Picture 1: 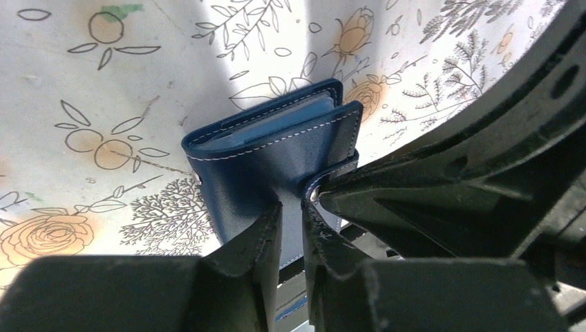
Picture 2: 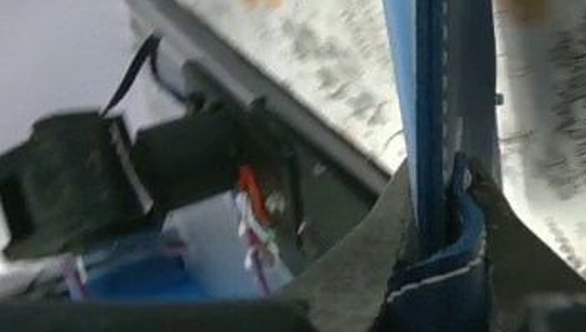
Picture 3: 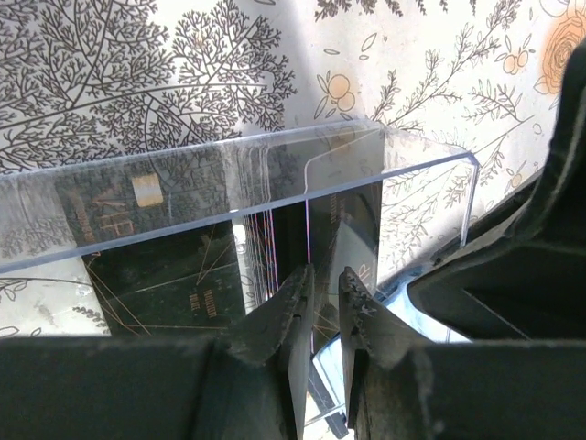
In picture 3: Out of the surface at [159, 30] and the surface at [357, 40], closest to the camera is the surface at [159, 30].
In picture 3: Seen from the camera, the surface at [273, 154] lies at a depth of 15.2 centimeters.
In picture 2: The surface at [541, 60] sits 21.8 centimeters from the camera.
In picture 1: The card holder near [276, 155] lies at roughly 12.4 centimeters from the camera.
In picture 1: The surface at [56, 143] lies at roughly 9.1 centimeters from the camera.
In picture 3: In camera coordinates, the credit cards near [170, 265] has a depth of 16.1 centimeters.
